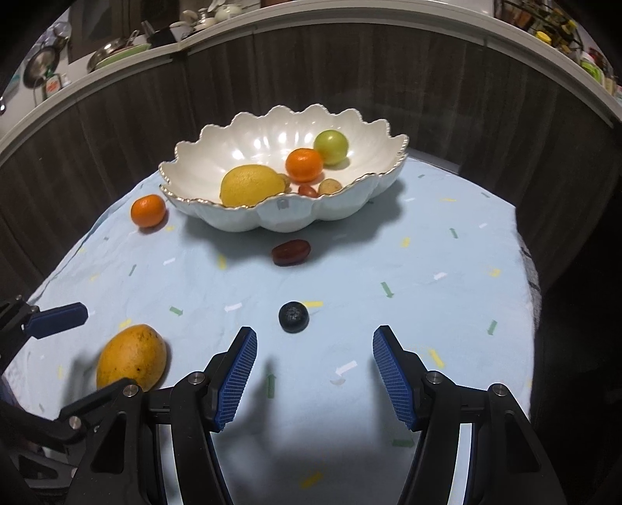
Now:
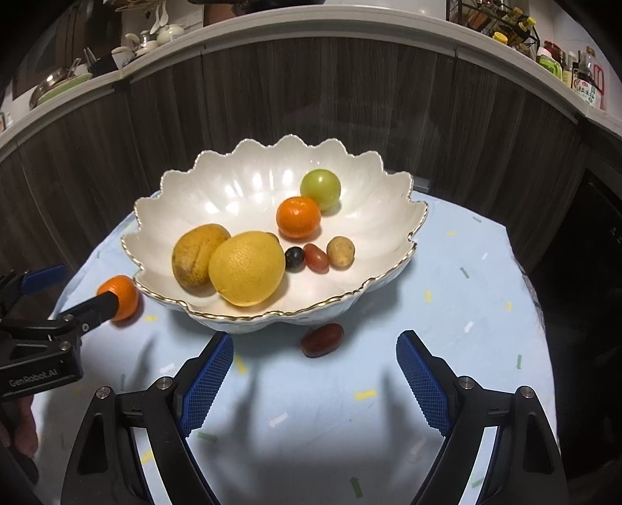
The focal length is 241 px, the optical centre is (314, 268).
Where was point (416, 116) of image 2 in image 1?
[447, 100]
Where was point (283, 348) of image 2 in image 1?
[257, 255]
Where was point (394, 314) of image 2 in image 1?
[364, 246]
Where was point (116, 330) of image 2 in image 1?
[142, 236]
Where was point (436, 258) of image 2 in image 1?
[427, 216]
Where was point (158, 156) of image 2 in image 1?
[210, 119]
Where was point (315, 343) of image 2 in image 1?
[282, 251]
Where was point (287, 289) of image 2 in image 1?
hidden
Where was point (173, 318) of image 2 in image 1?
[187, 228]
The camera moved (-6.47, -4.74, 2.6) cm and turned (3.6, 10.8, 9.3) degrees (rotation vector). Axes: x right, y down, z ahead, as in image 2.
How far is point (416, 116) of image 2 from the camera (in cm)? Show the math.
Match in image 1: (447, 100)
Lens distortion: too large to triangulate
Depth by eye ≈ 39.7 cm
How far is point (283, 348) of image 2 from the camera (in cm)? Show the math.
Match in image 1: (257, 255)
Lens distortion: small
Corrected for the turn = (257, 255) rotated by (-3.6, -10.8, -9.3) degrees = (206, 284)
Shift in x = 206 - 283 = -77 px
Pixels from centre = 206 - 314 = -108 px
Depth = (focal length × move right - pixels from centre × move ahead) / shift = (241 × (-6.47) - (-108) × 2.6) / (-77) = (-1559.27 - (-280.8)) / (-77) = -1278.47 / (-77) = 16.6 cm
